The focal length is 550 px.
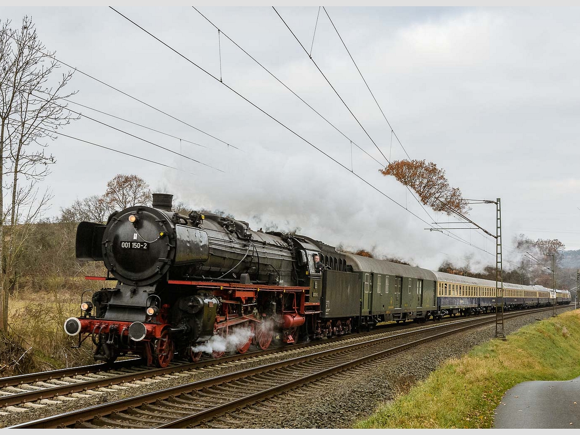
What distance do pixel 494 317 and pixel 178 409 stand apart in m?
36.0

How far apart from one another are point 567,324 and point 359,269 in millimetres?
29037

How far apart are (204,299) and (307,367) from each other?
9.79 feet

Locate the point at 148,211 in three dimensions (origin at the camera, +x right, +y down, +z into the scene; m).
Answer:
(-3.10, -0.14, 12.22)

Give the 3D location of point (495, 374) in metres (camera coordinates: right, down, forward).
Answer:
(5.25, 4.00, 13.82)

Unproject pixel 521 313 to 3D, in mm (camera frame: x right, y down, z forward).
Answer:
(19953, 8306, 46591)

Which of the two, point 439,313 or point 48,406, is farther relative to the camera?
point 439,313

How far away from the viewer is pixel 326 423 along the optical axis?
26.5ft

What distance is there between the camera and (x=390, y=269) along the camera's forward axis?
83.1ft

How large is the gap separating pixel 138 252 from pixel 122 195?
2893cm

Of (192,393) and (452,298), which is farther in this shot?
(452,298)

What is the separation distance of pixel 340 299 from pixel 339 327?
1859 millimetres

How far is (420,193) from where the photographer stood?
40.3 metres

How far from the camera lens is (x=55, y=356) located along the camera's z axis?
12.3 m

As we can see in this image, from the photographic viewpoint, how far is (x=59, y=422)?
705 cm

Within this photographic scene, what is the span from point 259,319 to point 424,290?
1810 centimetres

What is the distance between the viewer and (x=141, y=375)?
10.5 m

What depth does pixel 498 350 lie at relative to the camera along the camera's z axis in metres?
18.7

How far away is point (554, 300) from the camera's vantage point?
186 ft

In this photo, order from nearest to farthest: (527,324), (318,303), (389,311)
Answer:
(318,303), (389,311), (527,324)

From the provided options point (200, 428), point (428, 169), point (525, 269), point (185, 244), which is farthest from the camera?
point (525, 269)

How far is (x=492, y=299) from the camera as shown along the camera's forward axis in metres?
47.8

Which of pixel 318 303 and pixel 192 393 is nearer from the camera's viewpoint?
pixel 192 393
